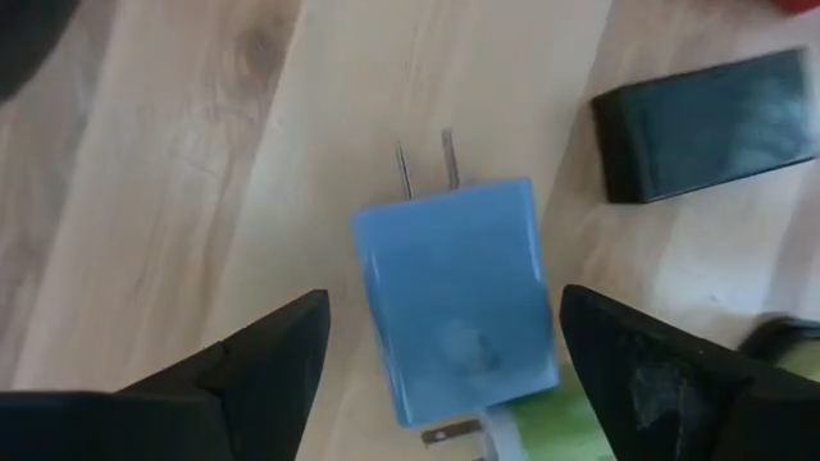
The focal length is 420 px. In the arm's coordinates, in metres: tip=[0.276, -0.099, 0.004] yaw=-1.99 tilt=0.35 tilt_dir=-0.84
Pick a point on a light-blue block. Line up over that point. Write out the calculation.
Light-blue block: at (455, 301)
Where the gripper would land: (451, 307)
Gap right in the image ≈ -0.002 m
Gap up in the image ≈ 0.004 m
Image right, in the arm's axes = (cos(yaw), sin(yaw)) = (cos(-1.99), sin(-1.99)) = (-0.407, -0.913)
Image up, in the arm's axes = (-sin(yaw), cos(yaw)) = (0.913, -0.407)
Move = gap right × image right + gap up × image up = -0.002 × (-0.407, -0.913) + 0.004 × (0.913, -0.407) = (0.004, 0.000) m
New position = tip + move = (0.276, -0.099) + (0.004, 0.000) = (0.280, -0.099) m
Distance to move = √(0.004² + 0.000²) = 0.004 m
Lined up before the move (within 0.02 m)? 0.004 < 0.02, so yes
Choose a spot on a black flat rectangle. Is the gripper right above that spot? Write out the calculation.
Black flat rectangle: at (704, 122)
Where the gripper would land: (451, 307)
Gap right in the image ≈ 0.073 m
Gap up in the image ≈ 0.050 m
Image right, in the arm's axes = (cos(yaw), sin(yaw)) = (cos(-1.99), sin(-1.99)) = (-0.407, -0.913)
Image up, in the arm's axes = (-sin(yaw), cos(yaw)) = (0.913, -0.407)
Move = gap right × image right + gap up × image up = 0.073 × (-0.407, -0.913) + 0.050 × (0.913, -0.407) = (0.016, -0.087) m
New position = tip + move = (0.276, -0.099) + (0.016, -0.087) = (0.292, -0.186) m
Distance to move = √(0.016² + (-0.087)²) = 0.088 m
Lined up (within 0.02 m)? 0.088 ≥ 0.02, so no
